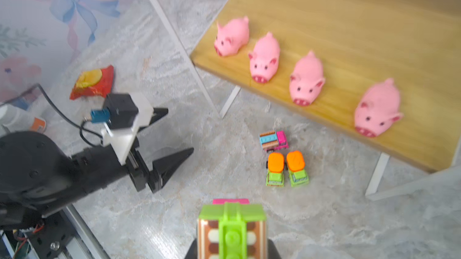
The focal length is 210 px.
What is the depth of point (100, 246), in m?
0.383
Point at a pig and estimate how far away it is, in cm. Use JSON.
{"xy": [376, 111], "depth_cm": 17.7}
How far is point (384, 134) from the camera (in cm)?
19.2
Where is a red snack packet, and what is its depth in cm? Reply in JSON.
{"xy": [95, 81], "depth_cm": 47.8}
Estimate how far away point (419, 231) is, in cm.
29.6
